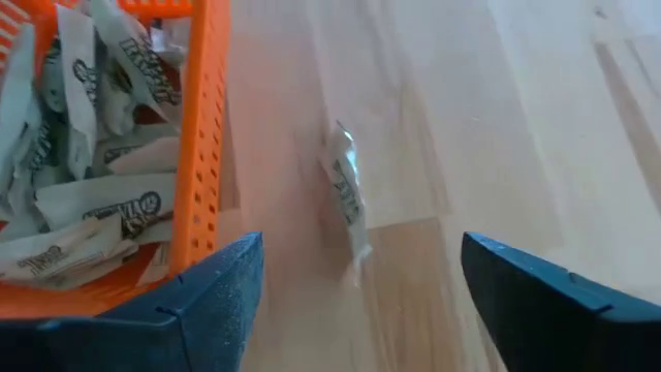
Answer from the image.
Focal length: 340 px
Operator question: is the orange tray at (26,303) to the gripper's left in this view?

yes

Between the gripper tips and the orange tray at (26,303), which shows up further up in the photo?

the gripper tips

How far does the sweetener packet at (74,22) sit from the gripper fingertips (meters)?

0.141m

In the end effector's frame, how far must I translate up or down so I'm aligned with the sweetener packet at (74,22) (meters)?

0.070m up

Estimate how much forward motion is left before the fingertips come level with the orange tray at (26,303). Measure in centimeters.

0.8cm

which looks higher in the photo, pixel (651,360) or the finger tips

the finger tips

